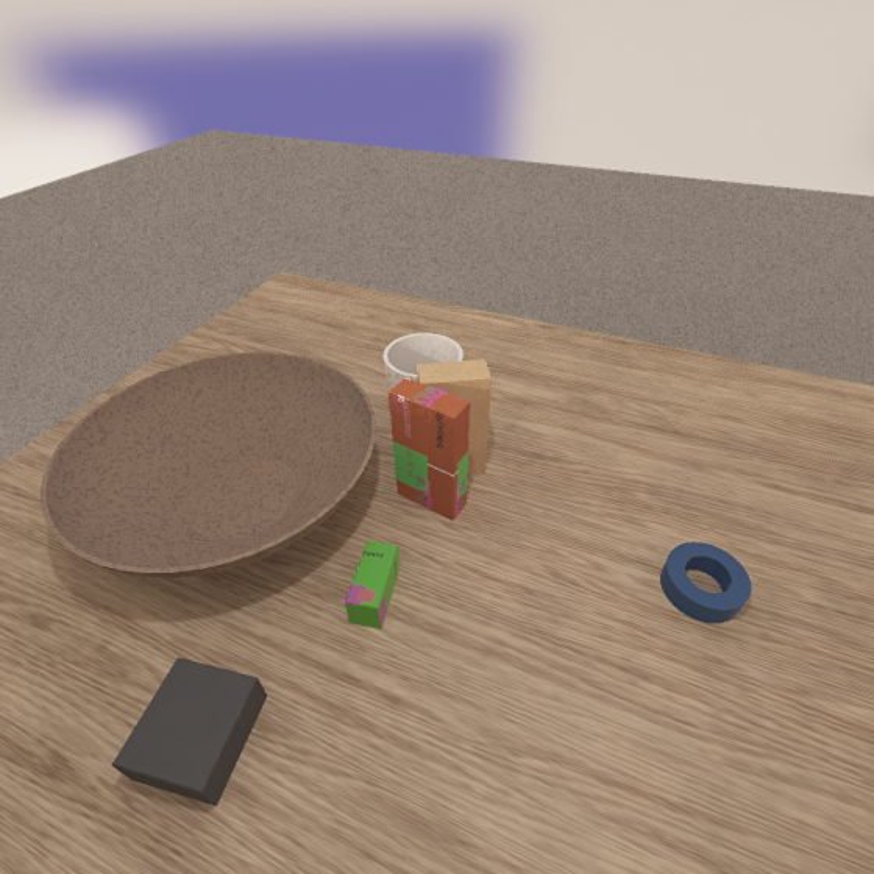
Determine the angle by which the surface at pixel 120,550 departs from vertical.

46 degrees

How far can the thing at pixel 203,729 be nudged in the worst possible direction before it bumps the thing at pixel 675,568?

29.4 cm

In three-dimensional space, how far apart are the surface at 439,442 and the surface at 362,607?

13.1 cm

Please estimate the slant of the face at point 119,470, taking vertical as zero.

49 degrees

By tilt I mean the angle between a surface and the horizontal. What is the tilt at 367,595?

0 degrees

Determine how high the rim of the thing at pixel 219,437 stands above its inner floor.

7.0 cm

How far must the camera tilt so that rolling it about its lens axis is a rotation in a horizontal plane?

48 degrees

